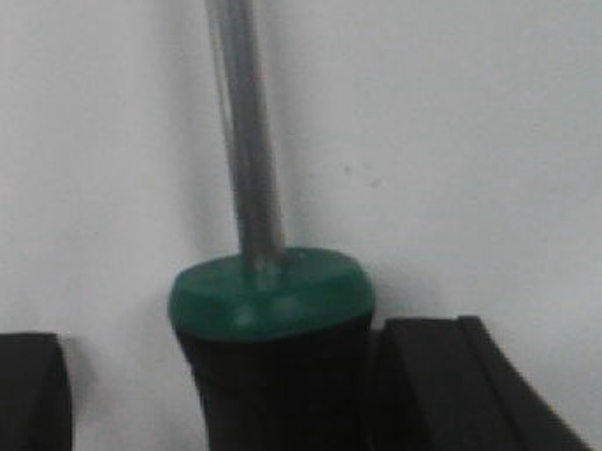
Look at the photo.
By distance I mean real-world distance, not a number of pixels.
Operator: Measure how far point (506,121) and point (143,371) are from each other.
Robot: 6.5 centimetres
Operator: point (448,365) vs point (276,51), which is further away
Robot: Point (276,51)
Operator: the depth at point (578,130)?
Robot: 13.0 centimetres
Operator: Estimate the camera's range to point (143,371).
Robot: 13.2 centimetres
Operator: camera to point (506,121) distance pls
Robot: 12.9 centimetres
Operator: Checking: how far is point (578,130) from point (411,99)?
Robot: 2.4 centimetres
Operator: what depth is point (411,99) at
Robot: 12.7 centimetres
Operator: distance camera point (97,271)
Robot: 12.8 centimetres
